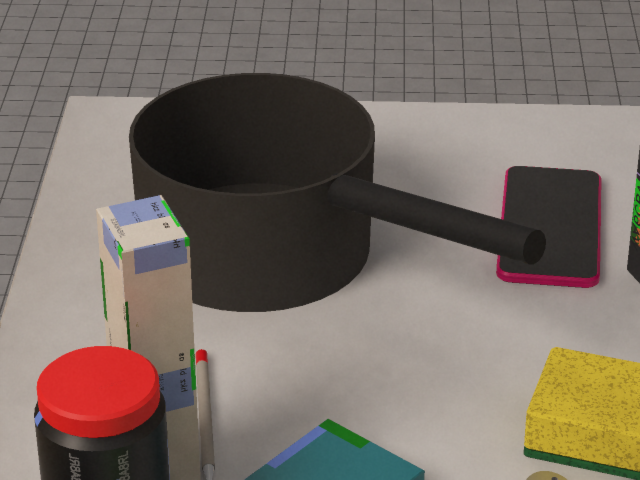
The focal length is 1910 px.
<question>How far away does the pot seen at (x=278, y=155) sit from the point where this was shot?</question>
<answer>approximately 1.42 meters</answer>
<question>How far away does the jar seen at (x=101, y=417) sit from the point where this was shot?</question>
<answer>approximately 1.00 meters</answer>
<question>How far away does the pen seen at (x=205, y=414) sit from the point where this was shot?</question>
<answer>approximately 1.20 meters</answer>
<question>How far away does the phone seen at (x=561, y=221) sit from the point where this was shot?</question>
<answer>approximately 1.38 meters</answer>
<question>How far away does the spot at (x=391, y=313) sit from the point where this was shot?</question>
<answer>approximately 1.30 meters</answer>
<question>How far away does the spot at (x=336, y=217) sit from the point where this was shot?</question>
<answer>approximately 1.29 meters</answer>
